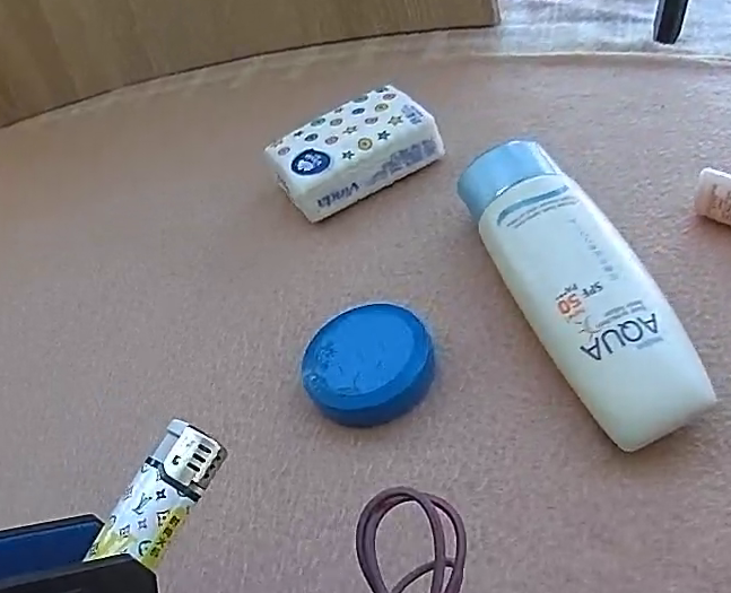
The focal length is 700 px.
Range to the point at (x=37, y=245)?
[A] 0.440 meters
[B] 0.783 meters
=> A
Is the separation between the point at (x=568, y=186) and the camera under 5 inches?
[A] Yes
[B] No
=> B
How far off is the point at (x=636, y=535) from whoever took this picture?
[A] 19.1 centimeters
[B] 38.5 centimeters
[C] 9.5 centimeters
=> A
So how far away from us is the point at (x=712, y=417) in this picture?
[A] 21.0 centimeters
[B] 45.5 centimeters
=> A
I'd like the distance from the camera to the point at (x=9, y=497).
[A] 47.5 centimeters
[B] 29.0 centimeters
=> B
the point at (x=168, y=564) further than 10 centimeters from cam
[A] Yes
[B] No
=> A
